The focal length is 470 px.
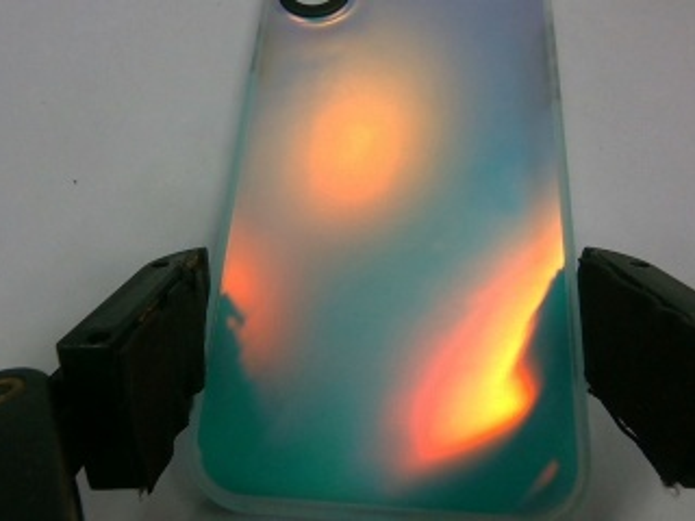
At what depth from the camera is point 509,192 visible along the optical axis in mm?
114

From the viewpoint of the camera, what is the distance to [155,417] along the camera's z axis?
0.225 ft

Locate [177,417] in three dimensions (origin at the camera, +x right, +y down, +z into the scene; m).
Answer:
(-0.027, 0.025, 0.075)

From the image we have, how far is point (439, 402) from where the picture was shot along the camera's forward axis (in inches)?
3.36

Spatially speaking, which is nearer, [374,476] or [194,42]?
[374,476]

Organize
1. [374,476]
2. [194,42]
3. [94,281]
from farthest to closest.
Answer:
1. [194,42]
2. [94,281]
3. [374,476]

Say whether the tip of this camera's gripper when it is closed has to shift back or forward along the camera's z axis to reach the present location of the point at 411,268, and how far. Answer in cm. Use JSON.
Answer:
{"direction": "back", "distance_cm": 1.9}

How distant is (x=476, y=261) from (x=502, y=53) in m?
0.07

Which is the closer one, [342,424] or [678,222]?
[342,424]

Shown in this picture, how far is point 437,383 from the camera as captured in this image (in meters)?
0.09

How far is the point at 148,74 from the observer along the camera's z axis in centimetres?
12.8

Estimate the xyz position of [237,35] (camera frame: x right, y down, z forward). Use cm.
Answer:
(-3.1, -6.3, 13.2)

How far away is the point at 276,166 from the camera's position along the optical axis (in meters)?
0.12

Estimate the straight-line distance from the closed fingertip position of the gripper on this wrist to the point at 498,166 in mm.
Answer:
41

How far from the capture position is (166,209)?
4.50 inches

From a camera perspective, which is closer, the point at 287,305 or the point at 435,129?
the point at 287,305

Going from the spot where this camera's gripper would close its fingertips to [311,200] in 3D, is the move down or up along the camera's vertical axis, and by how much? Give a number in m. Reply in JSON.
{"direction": "up", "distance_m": 0.022}

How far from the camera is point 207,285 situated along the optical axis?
91 millimetres

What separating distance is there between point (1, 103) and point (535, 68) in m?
0.14

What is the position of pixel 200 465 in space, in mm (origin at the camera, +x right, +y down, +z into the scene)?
(-27, 37, 85)

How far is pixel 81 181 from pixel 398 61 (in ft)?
0.29

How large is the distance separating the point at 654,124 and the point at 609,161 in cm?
1.8

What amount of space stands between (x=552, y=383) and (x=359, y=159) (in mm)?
66

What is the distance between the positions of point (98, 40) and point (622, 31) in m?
0.15

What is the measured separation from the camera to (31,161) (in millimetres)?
119

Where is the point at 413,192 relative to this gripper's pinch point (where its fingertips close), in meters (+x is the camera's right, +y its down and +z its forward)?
(0.006, -0.024, 0.000)

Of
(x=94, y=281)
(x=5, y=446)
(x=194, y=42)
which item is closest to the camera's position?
(x=5, y=446)
